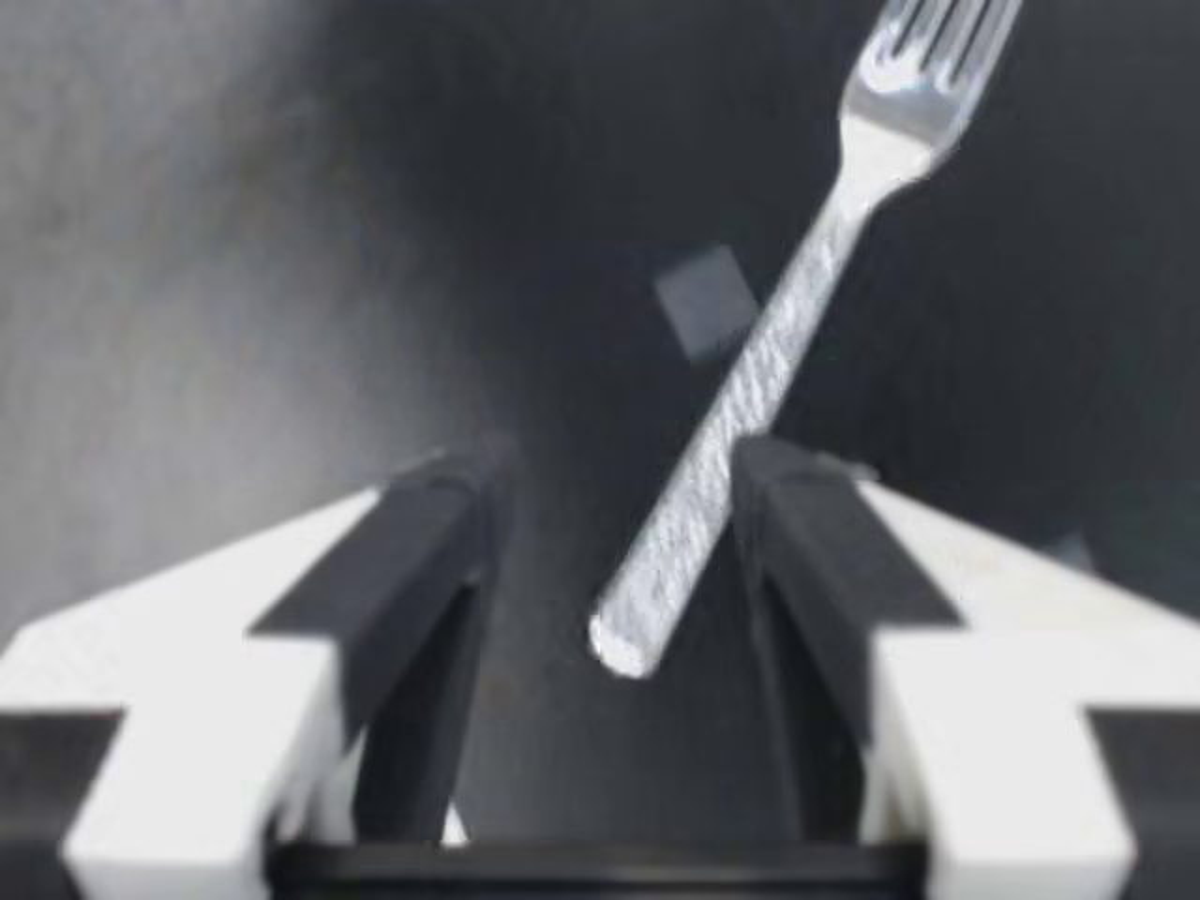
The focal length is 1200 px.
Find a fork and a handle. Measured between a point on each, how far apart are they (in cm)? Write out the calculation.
Fork: pixel (927, 60), depth ≈ 26.0 cm
Handle: pixel (644, 600), depth ≈ 27.7 cm
Difference in the image plane ≈ 13.4 cm
Depth difference = 27.7 - 26.0 = 1.7 cm
Straight-line distance = √(difference in the image plane² + depth difference²) = √(13.4² + 1.7²) = 13.5 cm
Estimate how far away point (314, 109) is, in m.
0.29
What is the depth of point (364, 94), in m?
0.29
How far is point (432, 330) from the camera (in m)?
0.28
